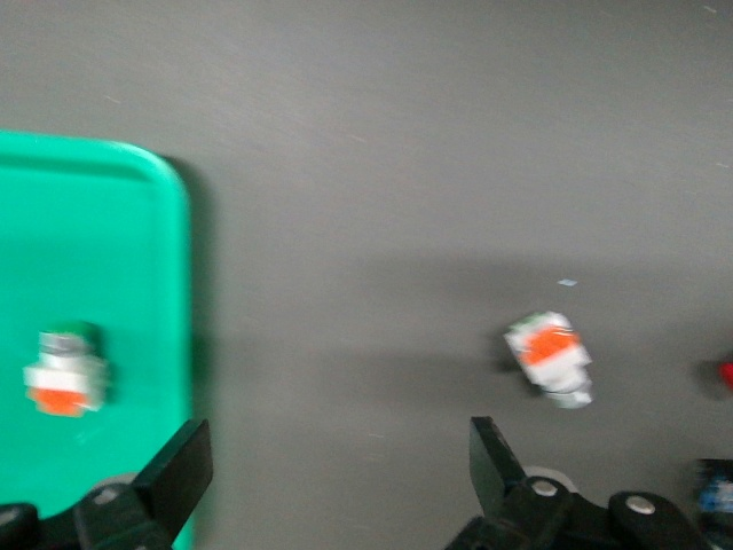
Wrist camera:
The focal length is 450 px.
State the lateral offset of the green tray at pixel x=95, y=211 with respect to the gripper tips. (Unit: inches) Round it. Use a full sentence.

With respect to the gripper tips, the lateral displacement of the green tray at pixel x=95, y=211 is 7 inches to the left.

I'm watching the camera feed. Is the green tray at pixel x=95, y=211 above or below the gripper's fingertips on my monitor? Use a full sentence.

The green tray at pixel x=95, y=211 appears above the gripper's fingertips in the picture.

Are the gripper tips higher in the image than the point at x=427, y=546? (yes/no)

Yes.

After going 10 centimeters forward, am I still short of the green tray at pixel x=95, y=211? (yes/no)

Yes

